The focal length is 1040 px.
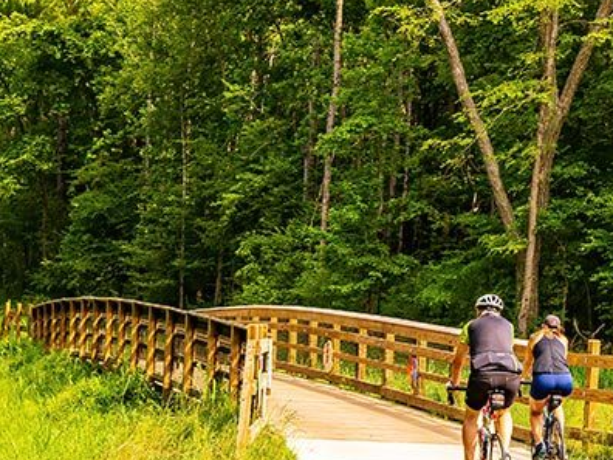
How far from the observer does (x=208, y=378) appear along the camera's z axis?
14098 mm

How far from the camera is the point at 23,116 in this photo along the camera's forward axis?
48.8 metres

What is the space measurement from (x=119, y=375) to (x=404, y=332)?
508 centimetres

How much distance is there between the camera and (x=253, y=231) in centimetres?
3535

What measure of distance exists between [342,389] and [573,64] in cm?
1091

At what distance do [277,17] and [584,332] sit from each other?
16.3 meters

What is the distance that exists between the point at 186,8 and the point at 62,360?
67.2 feet

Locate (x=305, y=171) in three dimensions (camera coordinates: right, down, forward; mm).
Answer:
(-19, -1997, 35183)

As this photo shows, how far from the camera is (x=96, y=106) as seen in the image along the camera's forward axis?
47421 mm

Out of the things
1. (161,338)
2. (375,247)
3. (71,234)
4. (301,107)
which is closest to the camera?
(161,338)

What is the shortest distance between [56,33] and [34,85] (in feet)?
8.99

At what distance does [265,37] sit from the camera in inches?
1576

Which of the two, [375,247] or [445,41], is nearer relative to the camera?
[445,41]

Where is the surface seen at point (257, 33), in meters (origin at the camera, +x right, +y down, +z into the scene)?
(-1.85, -7.48, 39.44)

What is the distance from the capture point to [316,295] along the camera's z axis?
1176 inches

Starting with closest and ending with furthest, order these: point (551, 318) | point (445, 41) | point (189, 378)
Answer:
1. point (551, 318)
2. point (189, 378)
3. point (445, 41)

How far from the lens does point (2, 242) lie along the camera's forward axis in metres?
54.8

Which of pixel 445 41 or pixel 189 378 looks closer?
pixel 189 378

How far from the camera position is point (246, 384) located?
446 inches

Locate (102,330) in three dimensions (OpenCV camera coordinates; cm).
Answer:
(-411, 203, 2121)

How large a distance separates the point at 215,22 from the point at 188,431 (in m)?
28.0

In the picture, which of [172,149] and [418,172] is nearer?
[418,172]

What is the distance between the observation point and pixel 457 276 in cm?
2584
